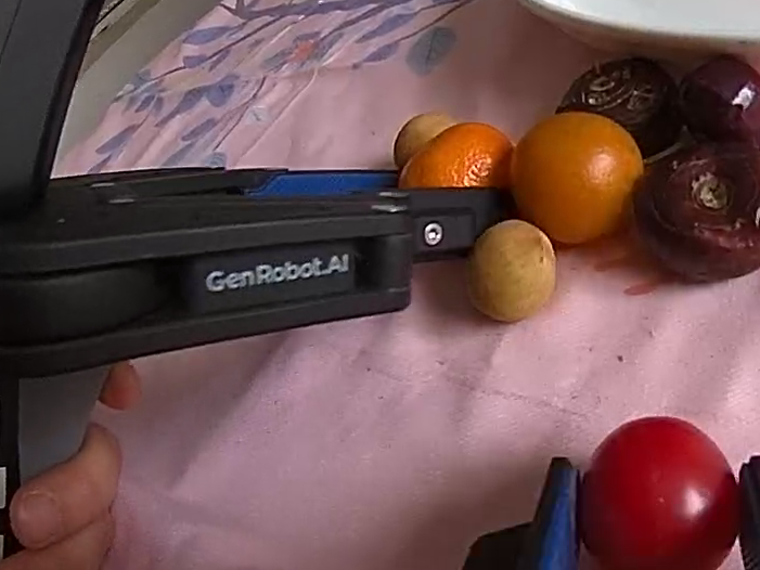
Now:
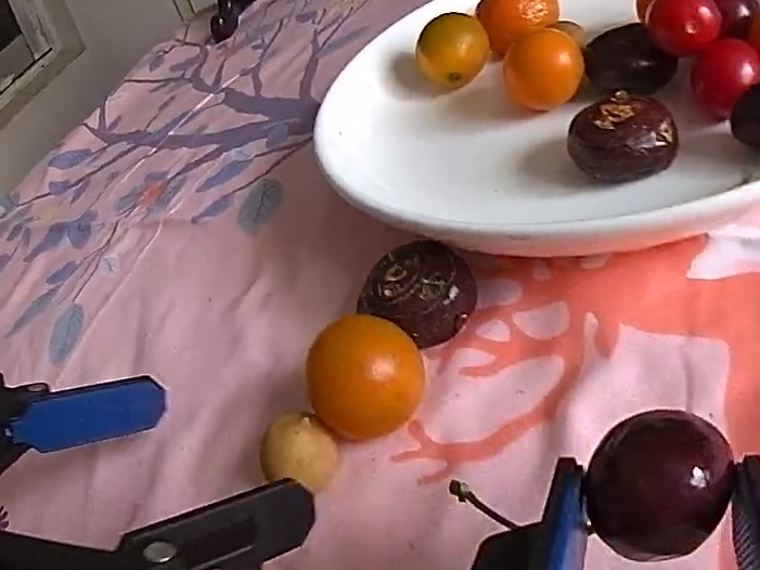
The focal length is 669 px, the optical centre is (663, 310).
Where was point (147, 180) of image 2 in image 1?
[297, 41]
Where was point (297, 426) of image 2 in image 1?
[501, 233]
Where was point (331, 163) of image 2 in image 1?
out of view
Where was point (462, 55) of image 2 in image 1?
out of view
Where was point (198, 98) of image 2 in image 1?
out of view
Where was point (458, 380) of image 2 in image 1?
hidden
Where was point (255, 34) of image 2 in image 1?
out of view
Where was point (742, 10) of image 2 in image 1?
out of view
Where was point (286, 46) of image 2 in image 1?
out of view
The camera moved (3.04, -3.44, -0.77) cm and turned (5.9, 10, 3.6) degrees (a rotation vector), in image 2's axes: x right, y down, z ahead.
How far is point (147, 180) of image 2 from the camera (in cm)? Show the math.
In image 1: (297, 41)
Lens distortion: too large to triangulate
Depth ≈ 32.3 cm
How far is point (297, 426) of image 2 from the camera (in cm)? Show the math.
In image 1: (501, 233)
Lens distortion: too large to triangulate
Depth ≈ 16.7 cm
